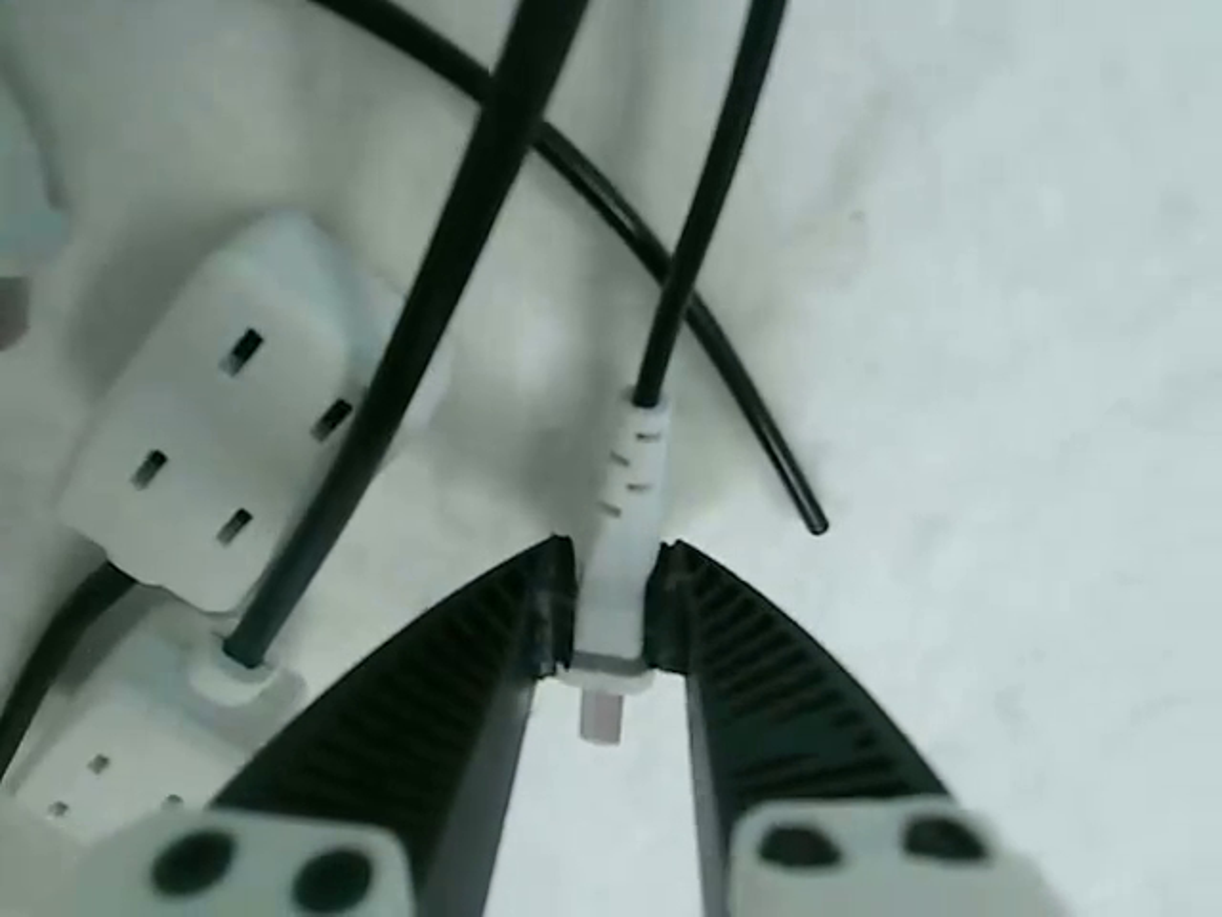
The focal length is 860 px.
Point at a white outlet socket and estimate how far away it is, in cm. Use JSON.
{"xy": [222, 423], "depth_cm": 10.7}
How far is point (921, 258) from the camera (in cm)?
10.9
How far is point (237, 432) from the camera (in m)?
0.107
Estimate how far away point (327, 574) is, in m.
0.137
